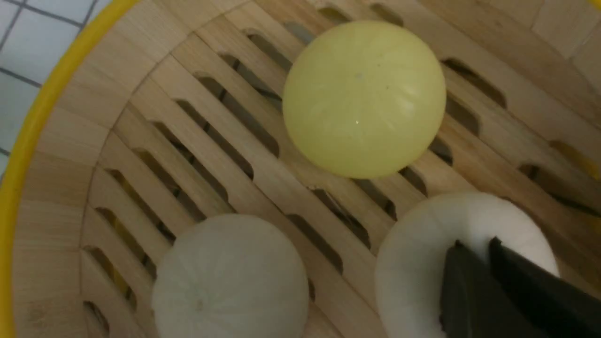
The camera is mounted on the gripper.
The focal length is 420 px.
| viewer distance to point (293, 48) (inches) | 6.8 |
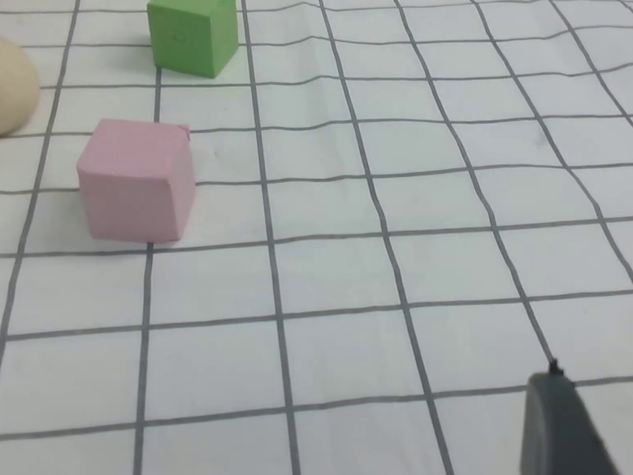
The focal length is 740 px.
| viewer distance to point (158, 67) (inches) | 15.7 |
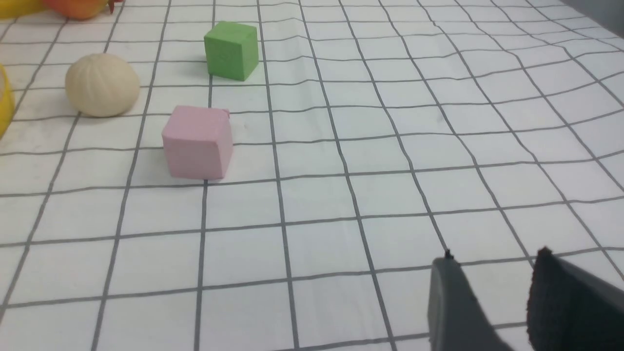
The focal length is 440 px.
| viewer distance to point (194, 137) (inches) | 10.9 |
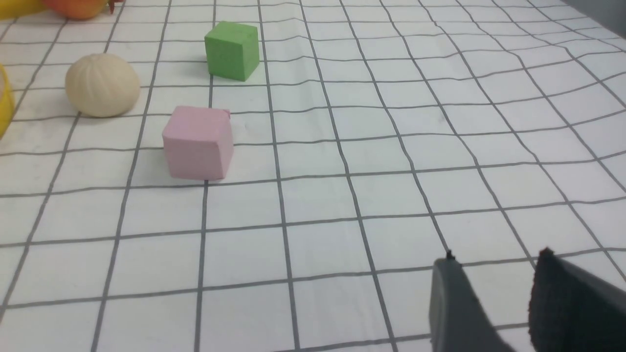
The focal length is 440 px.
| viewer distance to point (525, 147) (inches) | 13.4 |
